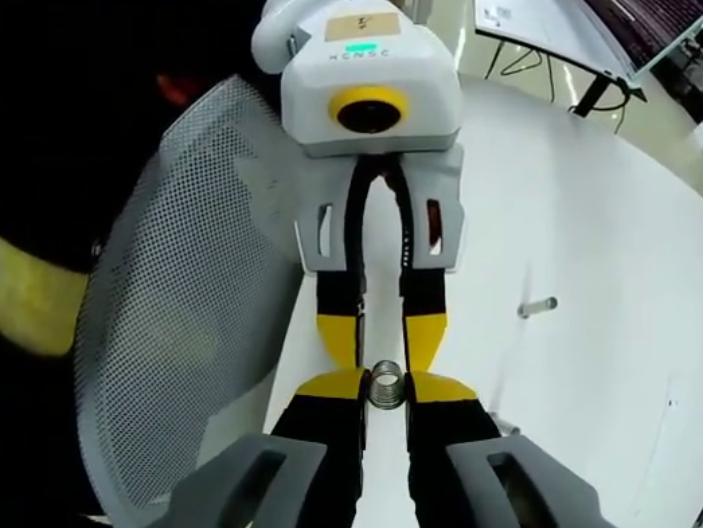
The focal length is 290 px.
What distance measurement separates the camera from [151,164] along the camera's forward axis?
16.1 cm

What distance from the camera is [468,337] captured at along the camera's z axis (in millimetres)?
259

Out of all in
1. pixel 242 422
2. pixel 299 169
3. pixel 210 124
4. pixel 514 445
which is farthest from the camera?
pixel 242 422

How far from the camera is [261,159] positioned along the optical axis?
0.781ft

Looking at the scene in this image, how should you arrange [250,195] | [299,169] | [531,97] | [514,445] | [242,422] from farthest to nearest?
[531,97]
[242,422]
[250,195]
[299,169]
[514,445]

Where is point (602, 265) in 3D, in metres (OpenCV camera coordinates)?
(0.323, 0.008, 0.263)

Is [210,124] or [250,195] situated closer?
[210,124]

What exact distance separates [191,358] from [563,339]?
37.9 cm

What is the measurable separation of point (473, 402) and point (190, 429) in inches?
10.44

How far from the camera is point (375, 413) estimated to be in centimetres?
24.7

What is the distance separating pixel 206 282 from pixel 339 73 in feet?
0.673

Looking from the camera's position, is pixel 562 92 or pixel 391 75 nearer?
pixel 391 75

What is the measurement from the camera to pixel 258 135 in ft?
0.742

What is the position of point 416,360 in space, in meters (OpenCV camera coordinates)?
(0.031, 0.048, 0.133)

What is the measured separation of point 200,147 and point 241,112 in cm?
4.6

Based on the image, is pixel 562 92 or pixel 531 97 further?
pixel 562 92

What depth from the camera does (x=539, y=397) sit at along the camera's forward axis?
23.1 centimetres

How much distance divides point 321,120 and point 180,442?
292mm

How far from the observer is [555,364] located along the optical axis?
239 millimetres

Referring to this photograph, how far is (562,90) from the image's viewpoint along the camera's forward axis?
133.9 centimetres

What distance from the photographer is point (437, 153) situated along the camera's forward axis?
0.127 m

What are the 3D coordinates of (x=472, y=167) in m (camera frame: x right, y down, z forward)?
(0.148, -0.120, 0.314)
